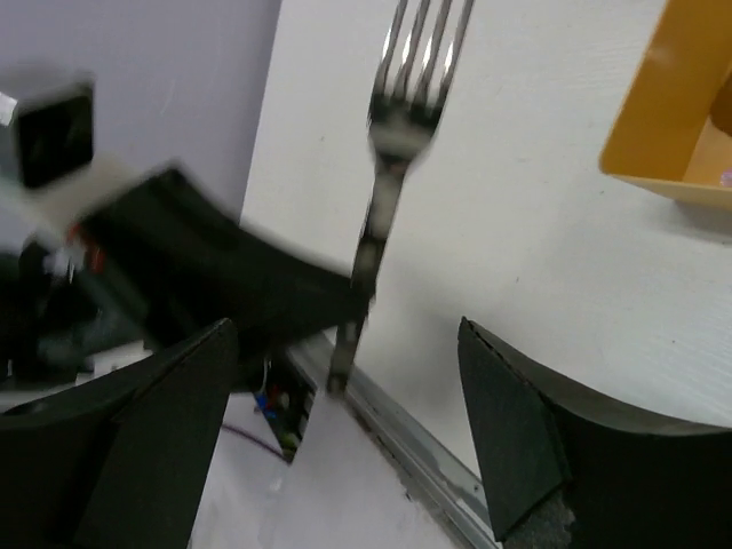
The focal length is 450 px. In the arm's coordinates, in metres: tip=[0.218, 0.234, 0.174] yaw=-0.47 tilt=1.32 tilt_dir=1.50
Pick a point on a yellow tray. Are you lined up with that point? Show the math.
Yellow tray: pixel (665, 148)
Where the gripper would land if lowered straight down: (609, 351)
Gap right in the image ≈ 0.051 m
Gap up in the image ≈ 0.088 m
Image right, in the arm's axes = (cos(yaw), sin(yaw)) = (cos(-0.47), sin(-0.47)) = (0.892, -0.453)
Image up, in the arm's axes = (-sin(yaw), cos(yaw)) = (0.453, 0.892)
Move = gap right × image right + gap up × image up = 0.051 × (0.892, -0.453) + 0.088 × (0.453, 0.892) = (0.085, 0.055) m
Target = tip + move = (0.218, 0.234) + (0.085, 0.055) = (0.303, 0.289) m
Length of the move = √(0.085² + 0.055²) = 0.101 m
Lined up (within 0.02 m)? 0.101 ≥ 0.02, so no
